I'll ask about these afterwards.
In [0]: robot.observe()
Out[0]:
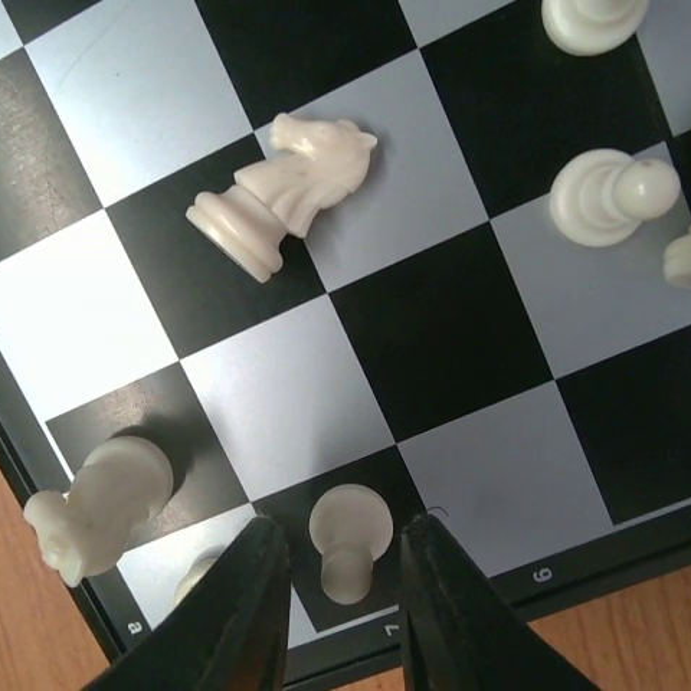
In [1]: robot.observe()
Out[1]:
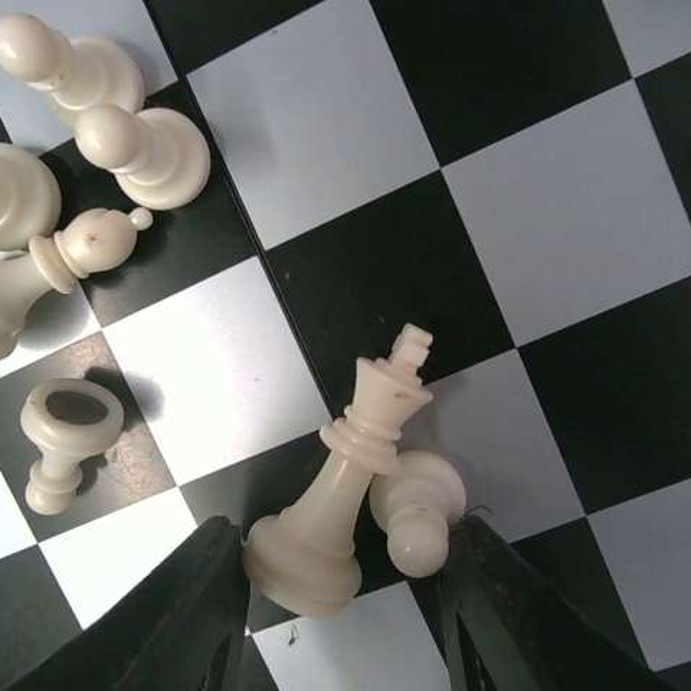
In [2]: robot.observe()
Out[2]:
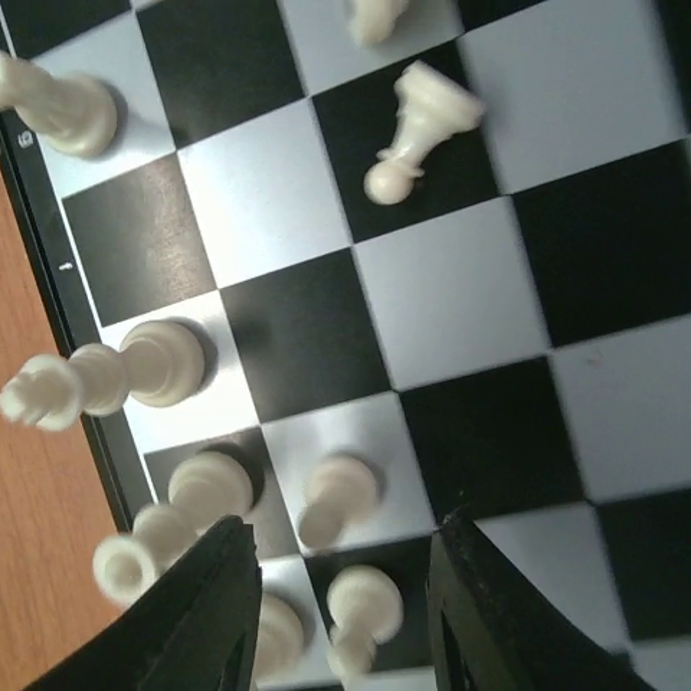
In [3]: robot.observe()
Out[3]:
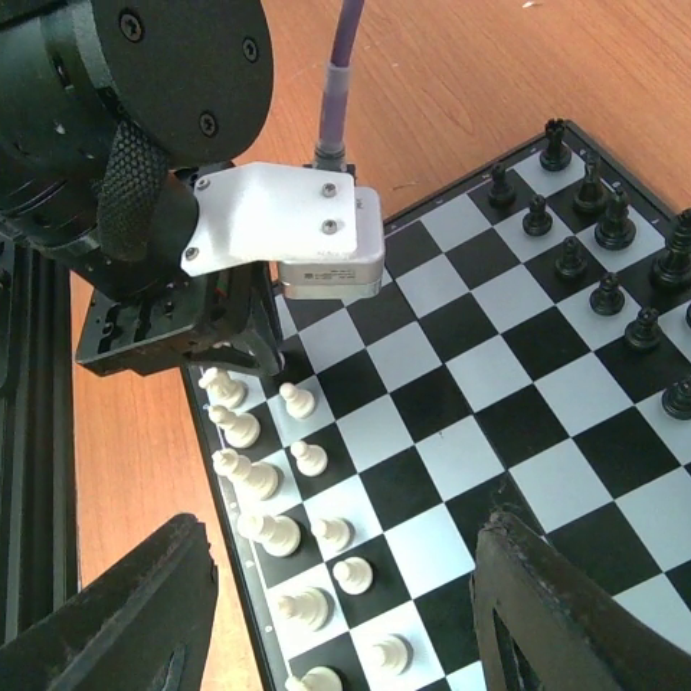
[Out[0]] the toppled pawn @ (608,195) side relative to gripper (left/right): Right
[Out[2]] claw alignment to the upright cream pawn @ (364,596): Right 5 millimetres / down 28 millimetres
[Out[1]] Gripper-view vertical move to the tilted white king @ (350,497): Up
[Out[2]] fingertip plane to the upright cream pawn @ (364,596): 13 millimetres
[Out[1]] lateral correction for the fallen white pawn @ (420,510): Right 11 millimetres
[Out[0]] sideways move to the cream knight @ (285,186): Left 10 millimetres
